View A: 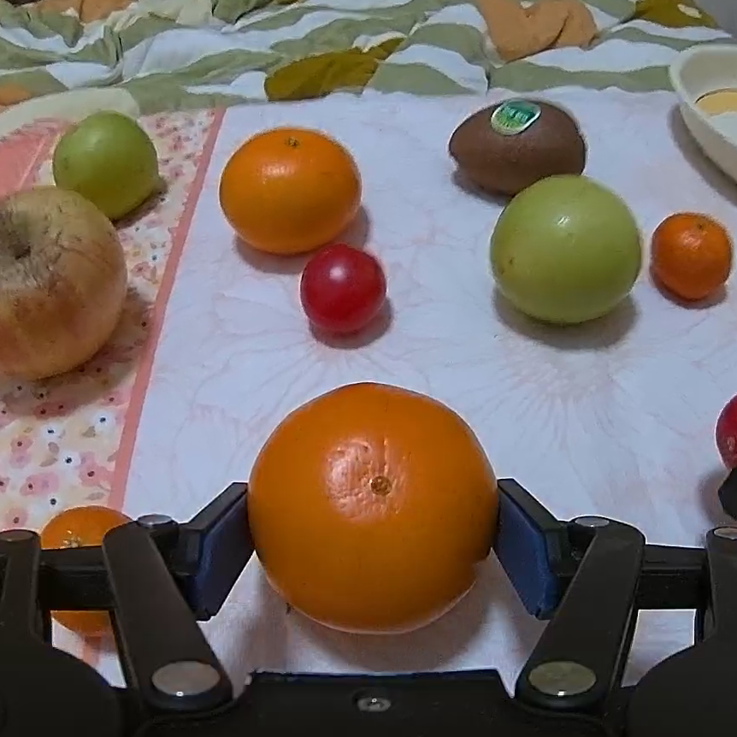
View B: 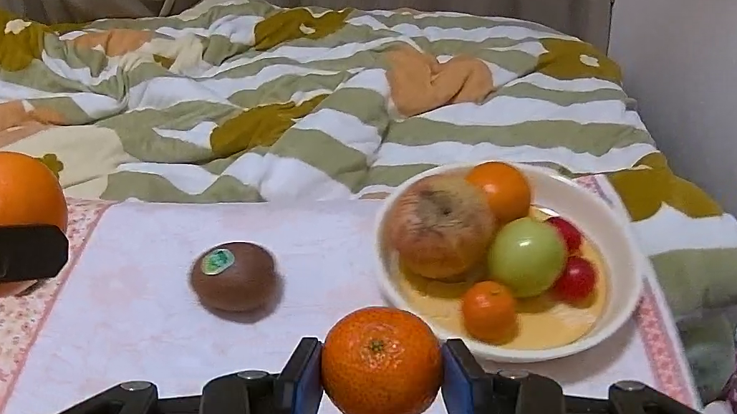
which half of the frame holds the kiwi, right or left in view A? right
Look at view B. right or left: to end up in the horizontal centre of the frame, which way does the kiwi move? right
